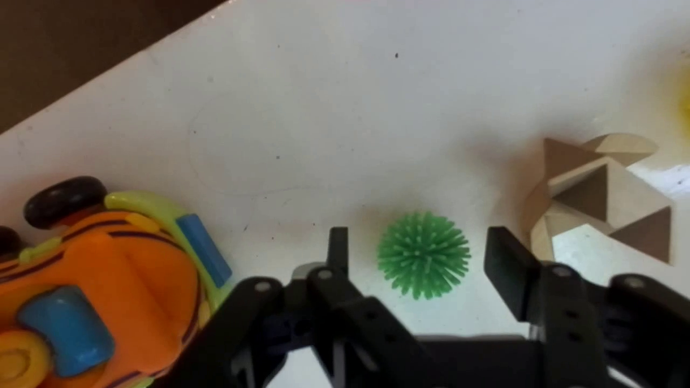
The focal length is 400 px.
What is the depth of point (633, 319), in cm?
11.2
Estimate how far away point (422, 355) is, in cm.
7.9
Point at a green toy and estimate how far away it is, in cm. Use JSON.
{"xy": [423, 255], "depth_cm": 16.3}
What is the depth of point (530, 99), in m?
0.188
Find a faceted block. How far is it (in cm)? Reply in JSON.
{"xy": [635, 195], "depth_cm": 15.1}
